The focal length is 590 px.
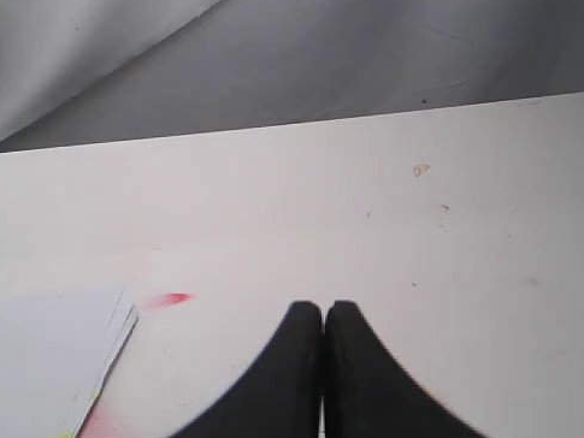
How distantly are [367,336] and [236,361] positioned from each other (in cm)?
29.4

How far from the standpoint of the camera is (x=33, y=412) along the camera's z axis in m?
0.37

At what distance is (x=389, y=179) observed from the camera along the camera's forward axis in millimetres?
539

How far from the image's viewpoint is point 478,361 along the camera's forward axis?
35.3cm

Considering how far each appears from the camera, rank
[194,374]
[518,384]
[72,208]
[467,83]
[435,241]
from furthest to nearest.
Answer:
1. [467,83]
2. [72,208]
3. [435,241]
4. [194,374]
5. [518,384]

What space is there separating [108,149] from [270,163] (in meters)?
0.20

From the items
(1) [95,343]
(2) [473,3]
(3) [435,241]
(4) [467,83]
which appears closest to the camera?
(1) [95,343]

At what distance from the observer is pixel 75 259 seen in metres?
0.50

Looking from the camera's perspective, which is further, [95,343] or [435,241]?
[435,241]

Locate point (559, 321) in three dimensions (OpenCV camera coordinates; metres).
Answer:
(0.168, 0.065, 0.370)

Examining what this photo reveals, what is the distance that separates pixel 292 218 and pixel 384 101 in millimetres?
505

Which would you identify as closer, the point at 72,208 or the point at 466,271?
the point at 466,271

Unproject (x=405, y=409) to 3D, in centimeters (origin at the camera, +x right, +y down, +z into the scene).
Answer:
(1.5, 2.4, 7.6)

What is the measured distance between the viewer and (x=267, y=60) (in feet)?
3.00

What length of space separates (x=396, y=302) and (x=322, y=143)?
0.26m

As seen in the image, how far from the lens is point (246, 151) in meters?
0.62

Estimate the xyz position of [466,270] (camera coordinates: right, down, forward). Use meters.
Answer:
(0.125, 0.037, 0.422)

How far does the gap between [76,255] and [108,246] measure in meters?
0.03

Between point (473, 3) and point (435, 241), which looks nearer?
point (435, 241)

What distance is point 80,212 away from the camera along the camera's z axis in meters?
0.57

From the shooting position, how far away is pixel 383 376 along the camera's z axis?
8.6 cm

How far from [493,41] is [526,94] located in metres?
0.11

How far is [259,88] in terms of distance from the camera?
940 millimetres
